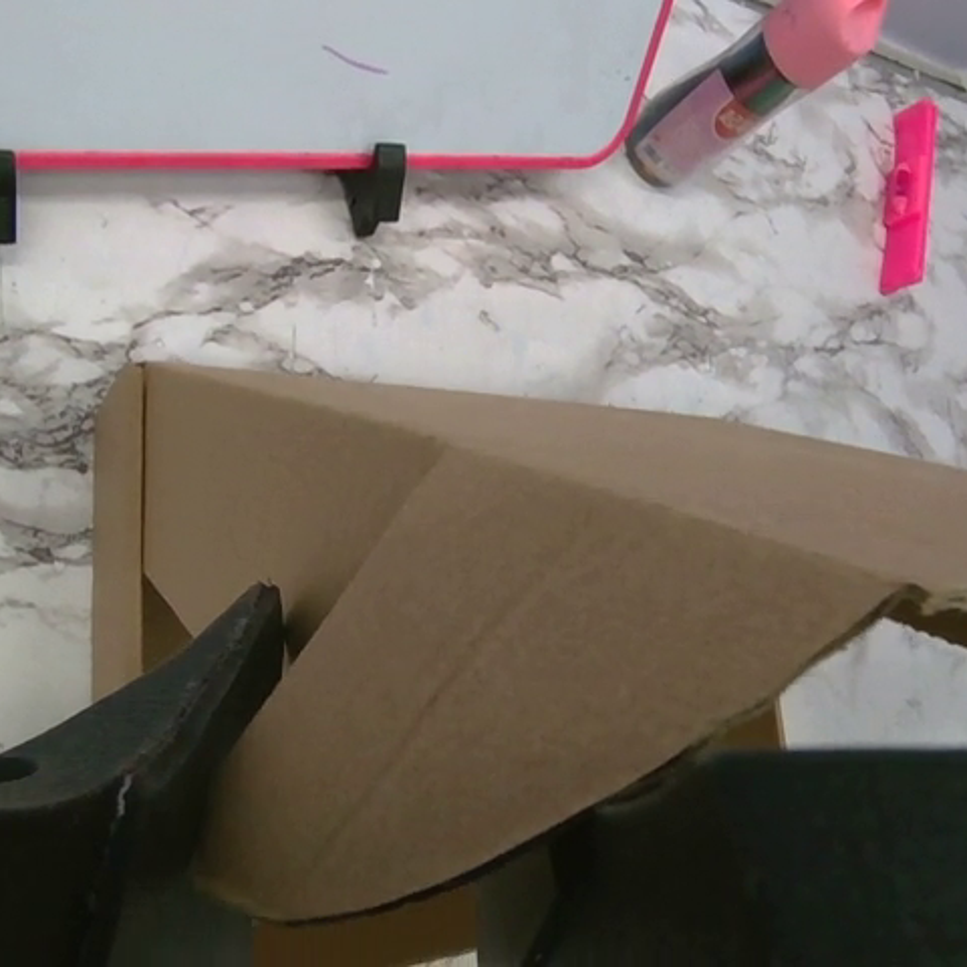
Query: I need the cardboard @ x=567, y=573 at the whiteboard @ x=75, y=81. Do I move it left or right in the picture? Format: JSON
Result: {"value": "left"}
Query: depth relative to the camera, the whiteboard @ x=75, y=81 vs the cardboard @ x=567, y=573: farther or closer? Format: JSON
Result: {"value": "farther"}
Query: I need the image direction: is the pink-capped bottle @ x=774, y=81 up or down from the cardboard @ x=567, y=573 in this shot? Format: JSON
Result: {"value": "up"}
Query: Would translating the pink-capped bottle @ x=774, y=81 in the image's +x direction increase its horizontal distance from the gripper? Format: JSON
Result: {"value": true}
